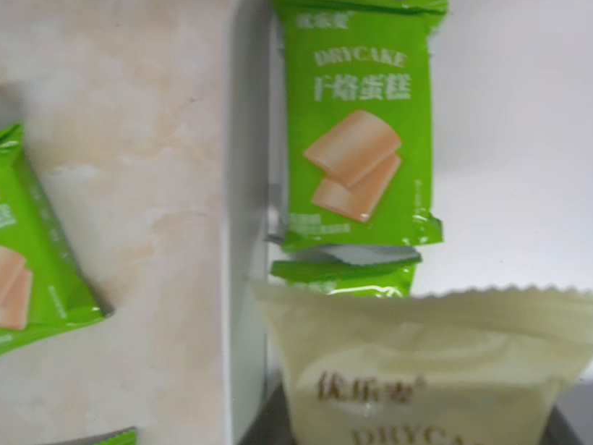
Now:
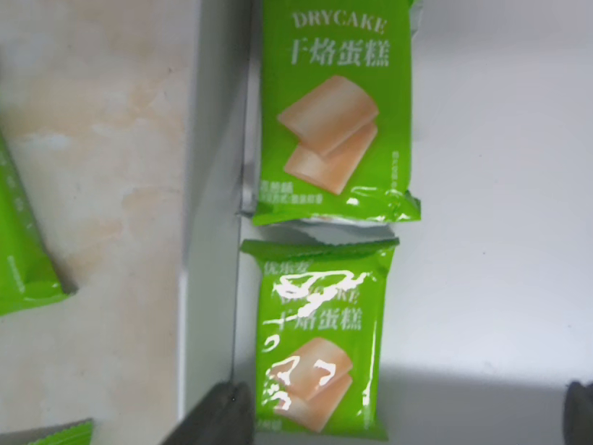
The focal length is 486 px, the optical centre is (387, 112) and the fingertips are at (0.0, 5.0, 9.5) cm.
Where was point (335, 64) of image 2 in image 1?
[357, 98]
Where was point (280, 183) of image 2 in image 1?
[308, 215]
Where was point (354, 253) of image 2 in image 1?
[379, 270]
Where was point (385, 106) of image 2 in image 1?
[407, 137]
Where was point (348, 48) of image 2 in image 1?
[370, 82]
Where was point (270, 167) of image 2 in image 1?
[297, 199]
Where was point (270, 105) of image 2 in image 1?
[295, 140]
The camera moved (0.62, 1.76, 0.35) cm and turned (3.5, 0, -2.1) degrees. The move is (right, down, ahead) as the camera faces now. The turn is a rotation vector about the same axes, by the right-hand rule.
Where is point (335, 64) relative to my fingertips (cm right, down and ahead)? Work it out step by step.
In image 1: (357, 98)
Lens distortion: small
Corrected for the turn = (357, 98) rotated by (-3.5, 0, 2.1) degrees = (357, 127)
Shift in y = 127 − 64 = 63 px
Pixels from centre = 127 − 112 = 15 px
Depth = (focal length × move down − pixels from centre × move ahead) / shift = (486 × 1.76 − 15 × 0.35) / 63 = (855.36 − 5.25) / 63 = 850.11 / 63 = 13.5 cm
Right of the camera = (x − centre x) × depth / focal length = (335 − 387) × 13.5 / 486 = -1.4 cm
Down from the camera = (y − centre y) × depth / focal length = (64 − 112) × 13.5 / 486 = -1.3 cm
From the fingertips = (right, down, depth) − fingertips = (-1.4, -1.3, 13.5) − (0.0, 5.0, 9.5) = (-1.4, -6.3, 4.0) cm
Between the fingers? no
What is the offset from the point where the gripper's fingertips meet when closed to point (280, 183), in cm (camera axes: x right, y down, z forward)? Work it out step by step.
In image 1: (308, 215)
Lens distortion: small
Corrected for the turn = (308, 215) rotated by (-3.5, 0, 2.1) degrees = (303, 243)
Shift in y = 243 − 183 = 60 px
Pixels from centre = 243 − 112 = 131 px
Depth = (focal length × move down − pixels from centre × move ahead) / shift = (486 × 1.76 − 131 × 0.35) / 60 = (855.36 − 45.85) / 60 = 809.51 / 60 = 13.5 cm
Right of the camera ≈ -3.0 cm
Down from the camera ≈ 1.8 cm
From the fingertips = (right, down, depth) − fingertips = (-3.0, 1.8, 13.5) − (0.0, 5.0, 9.5) = (-3.0, -3.2, 4.0) cm
Between the fingers? no
